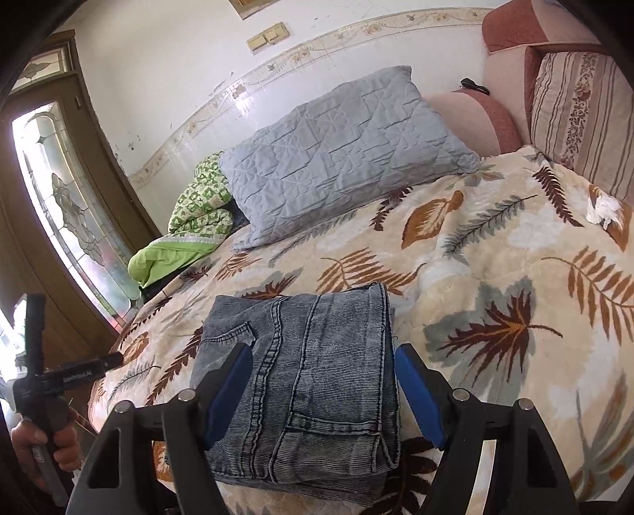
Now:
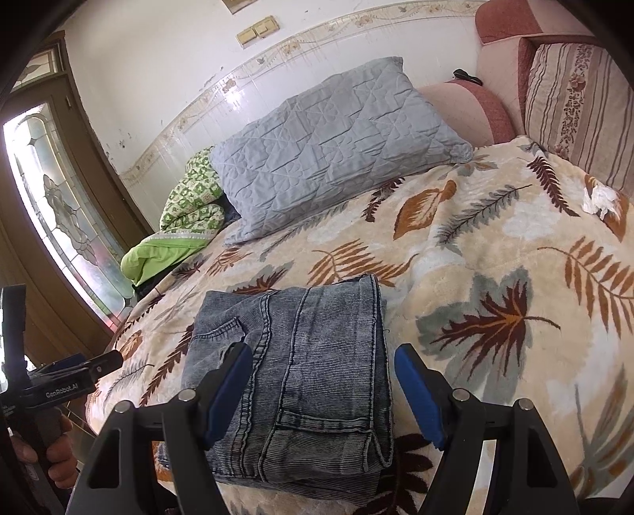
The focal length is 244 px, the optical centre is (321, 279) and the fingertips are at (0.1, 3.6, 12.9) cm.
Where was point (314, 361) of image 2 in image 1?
[324, 366]
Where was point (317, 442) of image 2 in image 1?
[326, 444]
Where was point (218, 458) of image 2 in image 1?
[228, 458]
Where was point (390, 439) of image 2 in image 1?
[397, 442]
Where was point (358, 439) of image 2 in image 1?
[366, 441]
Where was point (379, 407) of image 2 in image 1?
[387, 410]
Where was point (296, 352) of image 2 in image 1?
[307, 357]
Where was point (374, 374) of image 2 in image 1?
[383, 379]
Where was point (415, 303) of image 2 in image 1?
[422, 311]
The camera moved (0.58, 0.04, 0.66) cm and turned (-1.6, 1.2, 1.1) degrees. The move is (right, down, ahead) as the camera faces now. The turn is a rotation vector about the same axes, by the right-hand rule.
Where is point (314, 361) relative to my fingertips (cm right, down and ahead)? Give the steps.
Same point in image 1: (324, 366)
Lens distortion: small
Without the rotation = (324, 366) rotated by (1.6, -1.2, -1.1) degrees = (320, 358)
Disparity in x = 320 - 314 = 6 px, too small to triangulate
Depth by eye: about 18.4 cm
Right of the camera: about -0.6 cm
Down from the camera: about 6.5 cm
Offset = (right, down, depth) - fingertips = (-0.6, 6.5, 18.4) - (0.1, 3.6, 12.9) = (-0.7, 2.9, 5.5) cm
Between the fingers? no
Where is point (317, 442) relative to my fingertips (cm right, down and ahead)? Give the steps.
Same point in image 1: (326, 444)
Lens distortion: too large to triangulate
Depth by eye: about 13.7 cm
Right of the camera: about -0.3 cm
Down from the camera: about 10.9 cm
Offset = (right, down, depth) - fingertips = (-0.3, 10.9, 13.7) - (0.1, 3.6, 12.9) = (-0.4, 7.3, 0.8) cm
Between the fingers? no
